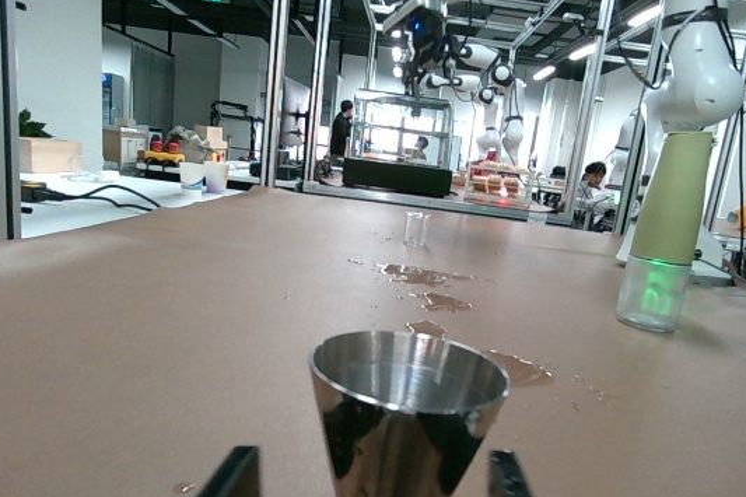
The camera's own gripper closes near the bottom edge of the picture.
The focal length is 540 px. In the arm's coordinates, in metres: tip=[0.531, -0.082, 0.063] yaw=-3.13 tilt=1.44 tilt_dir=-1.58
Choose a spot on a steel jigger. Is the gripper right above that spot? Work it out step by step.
Steel jigger: at (405, 468)
Where the gripper would land: (373, 488)
Gap right in the image ≈ 0.008 m
Gap up in the image ≈ -0.026 m (as if seen from straight overhead; perspective puts the point's pixel above the landing spot)
Image right, in the arm's axes = (cos(yaw), sin(yaw)) = (cos(-3.13), sin(-3.13)) = (-1.000, -0.012)
Image up, in the arm's axes = (-sin(yaw), cos(yaw)) = (0.012, -1.000)
Move = gap right * image right + gap up * image up = 0.008 * (-1.000, -0.012) + (-0.026) * (0.012, -1.000) = (-0.008, 0.026) m
New position = tip + move = (0.531, -0.082) + (-0.008, 0.026) = (0.523, -0.056) m
Distance to move = sqrt((-0.008)^2 + 0.026^2) = 0.027 m
Lined up (within 0.02 m)? 0.027 >= 0.02, so no
